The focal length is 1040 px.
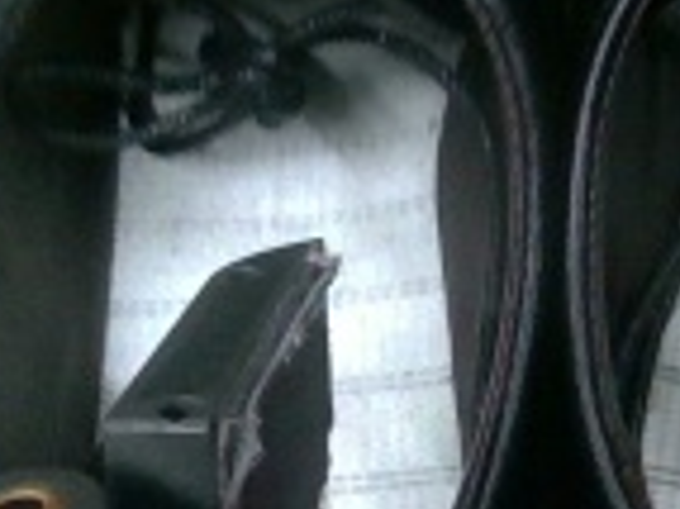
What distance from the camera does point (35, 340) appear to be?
176mm

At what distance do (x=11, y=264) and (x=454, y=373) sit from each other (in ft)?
0.257

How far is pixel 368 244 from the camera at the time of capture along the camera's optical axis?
20.7cm

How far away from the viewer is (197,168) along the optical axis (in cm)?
21.7

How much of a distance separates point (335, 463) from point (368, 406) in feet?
0.040

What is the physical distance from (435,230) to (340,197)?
21mm

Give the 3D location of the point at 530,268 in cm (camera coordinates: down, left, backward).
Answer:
(0.1, -1.7, -9.3)

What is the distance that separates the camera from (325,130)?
217mm

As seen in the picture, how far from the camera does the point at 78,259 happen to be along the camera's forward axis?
19.3cm

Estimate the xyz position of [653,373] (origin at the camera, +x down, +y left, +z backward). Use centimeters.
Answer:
(2.2, -5.9, -18.6)

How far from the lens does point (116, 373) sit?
203mm

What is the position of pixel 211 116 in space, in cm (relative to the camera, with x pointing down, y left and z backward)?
(-2.7, 2.5, -21.2)

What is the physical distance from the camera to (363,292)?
20.4 cm

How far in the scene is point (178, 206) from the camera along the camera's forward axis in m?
0.215

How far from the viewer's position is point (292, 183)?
21.4cm
